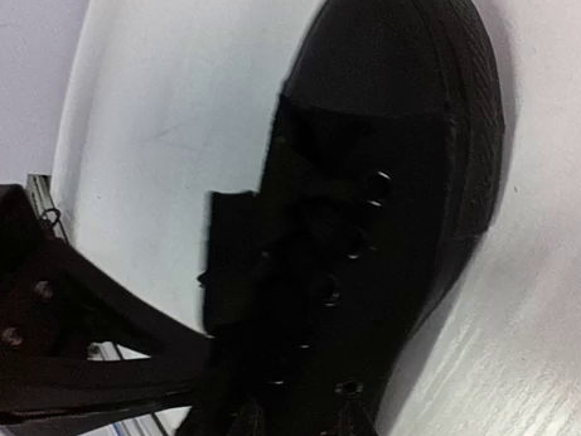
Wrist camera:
> Next, the distance between the surface at (400, 294) and the surface at (421, 271). Report lengths in metres.
0.009 m.
> Give the depth of the surface at (536, 168) relative to the camera. Report lengths in metres.
0.120 m.
> I wonder if the surface at (218, 80) is further away from the camera than the surface at (444, 159).
Yes.
> Give me the depth of the surface at (322, 256). Report lengths in metres.
0.125 m.
> Tell me how far into the scene the surface at (400, 294) sits, measured from the camera. Report lengths in metres.
0.116 m.
> camera to the surface at (479, 258) distance pls
Report lengths in metres.
0.135 m.
